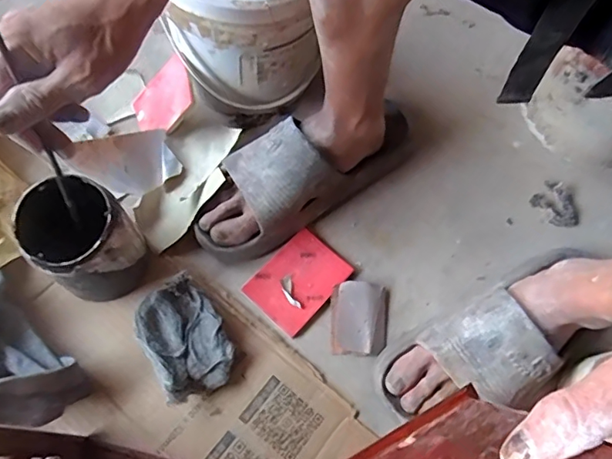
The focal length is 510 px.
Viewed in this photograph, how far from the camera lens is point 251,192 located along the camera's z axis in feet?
1.718

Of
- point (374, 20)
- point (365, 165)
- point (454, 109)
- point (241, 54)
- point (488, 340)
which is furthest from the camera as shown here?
point (454, 109)

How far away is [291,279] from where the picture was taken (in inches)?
21.32

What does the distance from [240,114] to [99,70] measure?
0.273m

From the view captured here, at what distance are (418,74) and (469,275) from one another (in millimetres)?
284

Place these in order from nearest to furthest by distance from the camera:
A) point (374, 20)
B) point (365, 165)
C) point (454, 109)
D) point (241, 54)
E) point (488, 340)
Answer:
point (374, 20) → point (488, 340) → point (241, 54) → point (365, 165) → point (454, 109)

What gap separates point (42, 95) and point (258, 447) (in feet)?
1.144

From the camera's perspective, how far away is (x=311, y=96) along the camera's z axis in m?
0.631

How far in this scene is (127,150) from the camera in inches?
21.70

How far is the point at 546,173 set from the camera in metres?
0.620

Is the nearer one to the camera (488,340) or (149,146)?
(488,340)

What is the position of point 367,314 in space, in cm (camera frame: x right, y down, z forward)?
(6.3, 8.8, 52.8)

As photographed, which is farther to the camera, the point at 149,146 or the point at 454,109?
the point at 454,109

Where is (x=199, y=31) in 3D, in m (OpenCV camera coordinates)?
(-0.102, -0.190, 0.494)

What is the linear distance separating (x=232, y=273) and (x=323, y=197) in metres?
0.127

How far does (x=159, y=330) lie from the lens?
49.7 centimetres

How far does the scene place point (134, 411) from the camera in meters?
0.483

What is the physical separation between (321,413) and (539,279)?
0.787 ft

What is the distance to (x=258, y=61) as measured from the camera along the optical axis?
53.2 centimetres

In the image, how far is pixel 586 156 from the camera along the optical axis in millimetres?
621

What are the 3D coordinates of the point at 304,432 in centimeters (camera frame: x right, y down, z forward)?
(-0.2, 19.3, 48.9)

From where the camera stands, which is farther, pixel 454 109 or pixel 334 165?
pixel 454 109

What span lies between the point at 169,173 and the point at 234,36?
0.154 meters
